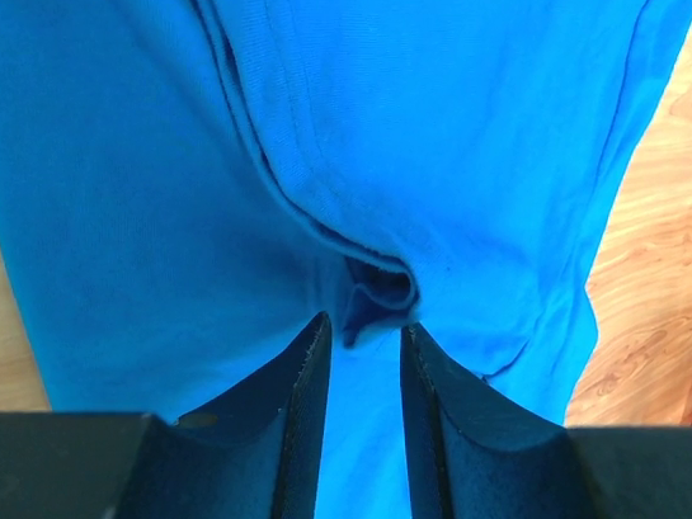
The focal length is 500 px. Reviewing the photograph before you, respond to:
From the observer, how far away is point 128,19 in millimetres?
107

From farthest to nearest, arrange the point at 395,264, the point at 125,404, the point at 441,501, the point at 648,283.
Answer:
the point at 648,283 → the point at 395,264 → the point at 125,404 → the point at 441,501

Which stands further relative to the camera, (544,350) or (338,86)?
(544,350)

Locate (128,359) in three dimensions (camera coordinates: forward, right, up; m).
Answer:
(0.132, -0.057, -0.026)

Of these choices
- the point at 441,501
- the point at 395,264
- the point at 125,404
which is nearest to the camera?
the point at 441,501

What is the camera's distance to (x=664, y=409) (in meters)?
0.392

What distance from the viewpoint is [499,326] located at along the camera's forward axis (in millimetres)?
204

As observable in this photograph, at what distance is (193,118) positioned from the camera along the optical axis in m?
0.122

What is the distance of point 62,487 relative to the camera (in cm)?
3.1

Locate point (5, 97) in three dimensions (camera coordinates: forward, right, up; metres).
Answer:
(0.101, -0.068, 0.033)

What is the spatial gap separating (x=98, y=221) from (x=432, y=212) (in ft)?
0.340

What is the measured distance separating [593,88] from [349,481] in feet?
0.612

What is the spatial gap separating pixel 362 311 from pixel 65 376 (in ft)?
0.283

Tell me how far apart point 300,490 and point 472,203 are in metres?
0.126

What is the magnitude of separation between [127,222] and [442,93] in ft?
0.336

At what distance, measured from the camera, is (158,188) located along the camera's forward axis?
0.124 meters

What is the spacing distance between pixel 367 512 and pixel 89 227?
0.521 feet

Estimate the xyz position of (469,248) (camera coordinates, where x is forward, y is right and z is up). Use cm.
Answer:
(18.5, 4.6, 0.4)

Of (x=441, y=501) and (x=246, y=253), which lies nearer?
(x=441, y=501)

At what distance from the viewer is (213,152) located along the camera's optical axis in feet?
0.419

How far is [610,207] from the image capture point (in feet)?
0.752

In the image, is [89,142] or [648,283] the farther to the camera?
[648,283]

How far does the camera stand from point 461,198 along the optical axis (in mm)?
178
